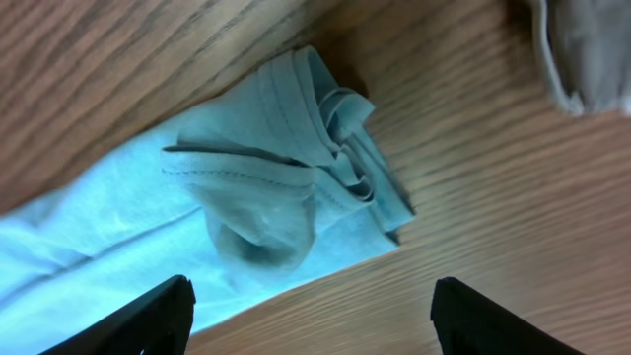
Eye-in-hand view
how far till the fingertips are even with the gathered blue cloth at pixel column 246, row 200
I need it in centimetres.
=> I'd say 5 cm.
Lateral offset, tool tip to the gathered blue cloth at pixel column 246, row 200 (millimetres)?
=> 30 mm left or so.
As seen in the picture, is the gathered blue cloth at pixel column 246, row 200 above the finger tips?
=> Yes.
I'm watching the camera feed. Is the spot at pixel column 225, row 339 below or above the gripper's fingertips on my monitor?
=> The spot at pixel column 225, row 339 appears below the gripper's fingertips in the photo.
